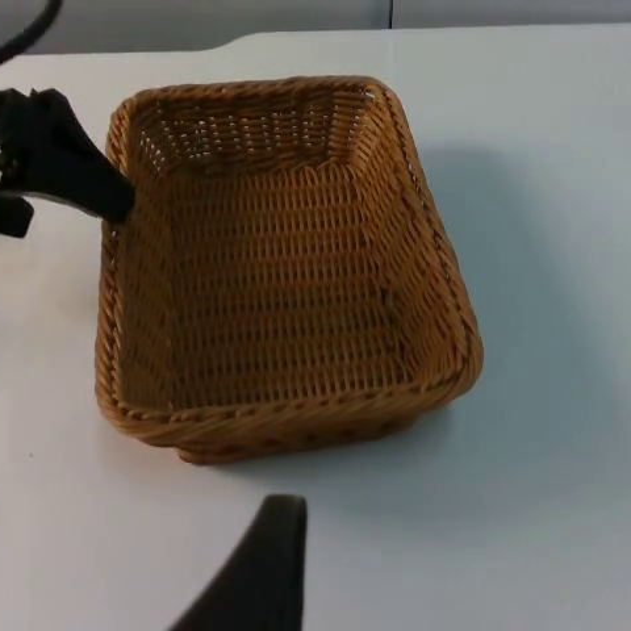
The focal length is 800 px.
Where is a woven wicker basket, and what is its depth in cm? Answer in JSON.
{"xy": [284, 308], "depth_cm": 50.2}
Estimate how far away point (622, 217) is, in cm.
56.3
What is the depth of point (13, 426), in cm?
45.5
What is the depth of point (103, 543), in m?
0.41
